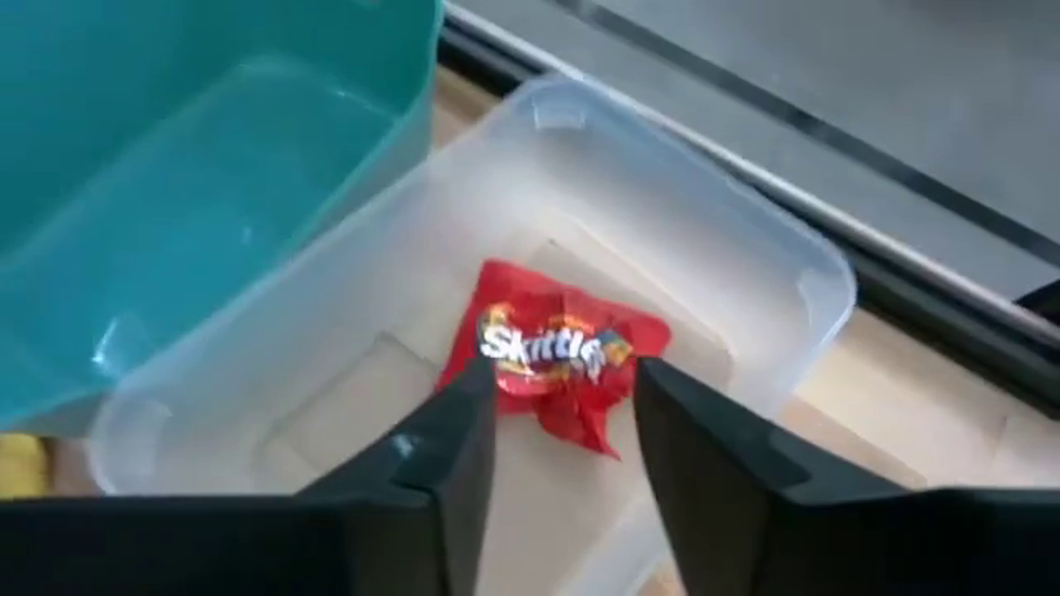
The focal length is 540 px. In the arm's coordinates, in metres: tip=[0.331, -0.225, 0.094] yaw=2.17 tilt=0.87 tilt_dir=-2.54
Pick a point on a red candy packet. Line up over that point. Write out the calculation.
Red candy packet: at (560, 338)
Going straight down, the gripper lands at: (558, 478)
Gap right in the image ≈ 0.001 m
Gap up in the image ≈ 0.046 m
Image right, in the arm's axes = (cos(yaw), sin(yaw)) = (cos(2.17), sin(2.17)) = (-0.564, 0.826)
Image up, in the arm's axes = (-sin(yaw), cos(yaw)) = (-0.826, -0.564)
Move = gap right × image right + gap up × image up = 0.001 × (-0.564, 0.826) + 0.046 × (-0.826, -0.564) = (-0.039, -0.025) m
Goal = tip + move = (0.331, -0.225) + (-0.039, -0.025) = (0.292, -0.250) m
Distance to move = √((-0.039)² + (-0.025)²) = 0.046 m
Lined up to begin with (within 0.02 m)? 0.046 ≥ 0.02, so no
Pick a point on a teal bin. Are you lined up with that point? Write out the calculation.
Teal bin: at (216, 118)
Going straight down, the gripper lands at: (558, 478)
Gap right in the image ≈ -0.159 m
Gap up in the image ≈ 0.162 m
Image right, in the arm's axes = (cos(yaw), sin(yaw)) = (cos(2.17), sin(2.17)) = (-0.564, 0.826)
Image up, in the arm's axes = (-sin(yaw), cos(yaw)) = (-0.826, -0.564)
Move = gap right × image right + gap up × image up = -0.159 × (-0.564, 0.826) + 0.162 × (-0.826, -0.564) = (-0.044, -0.223) m
Goal = tip + move = (0.331, -0.225) + (-0.044, -0.223) = (0.287, -0.448) m
Distance to move = √((-0.044)² + (-0.223)²) = 0.227 m
Lined up (within 0.02 m)? 0.227 ≥ 0.02, so no
